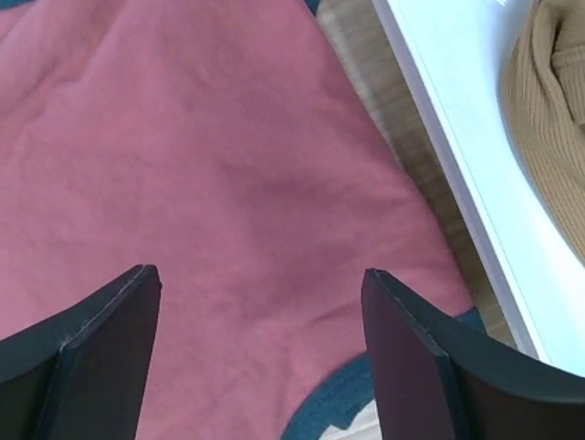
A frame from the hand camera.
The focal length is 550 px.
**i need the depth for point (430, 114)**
Point (430, 114) sits about 19.4 cm away.

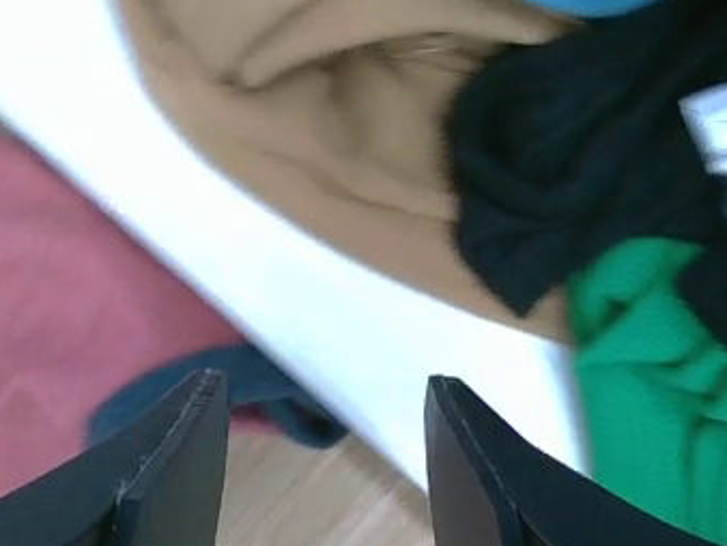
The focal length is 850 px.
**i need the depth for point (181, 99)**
Point (181, 99) sits about 21.4 cm away.

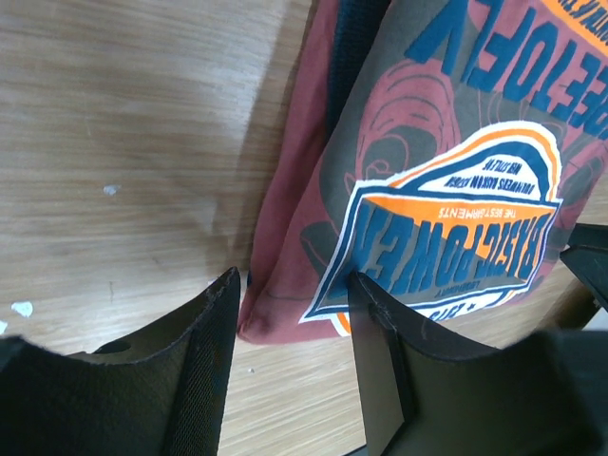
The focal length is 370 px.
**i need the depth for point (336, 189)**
Point (336, 189) sits about 13.0 cm away.

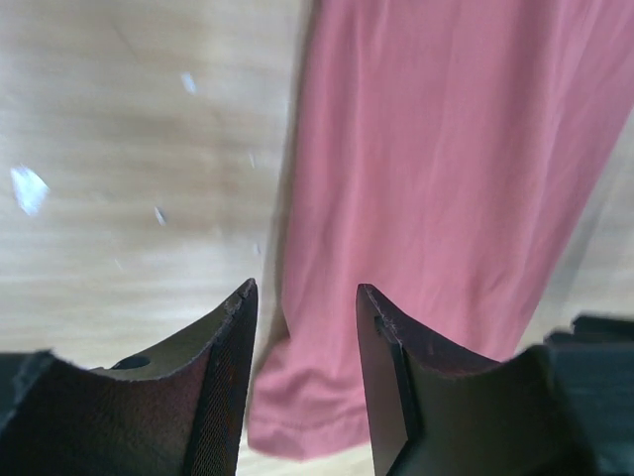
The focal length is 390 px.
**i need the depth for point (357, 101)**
Point (357, 101) sits about 17.5 cm away.

